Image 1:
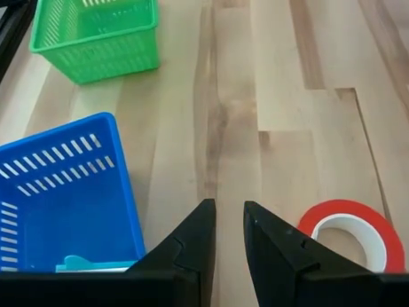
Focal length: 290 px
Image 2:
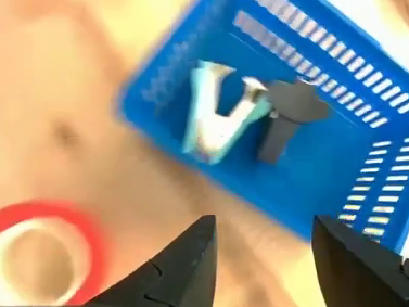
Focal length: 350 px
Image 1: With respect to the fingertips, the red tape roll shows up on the right side of the frame.
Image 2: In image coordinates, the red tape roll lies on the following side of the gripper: left.
